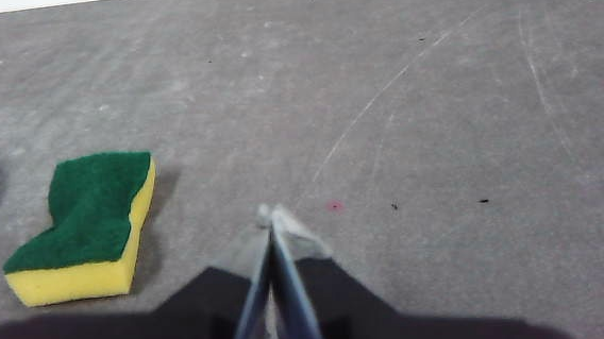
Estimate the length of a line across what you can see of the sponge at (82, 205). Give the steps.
True size ≈ 10.0 cm
Opposite edges: (61, 301), (95, 154)
Apparent size = √((95 - 61)² + (301 - 154)²) = 151 px
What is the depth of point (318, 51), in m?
0.51
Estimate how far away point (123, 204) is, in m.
0.30
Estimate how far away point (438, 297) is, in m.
0.24
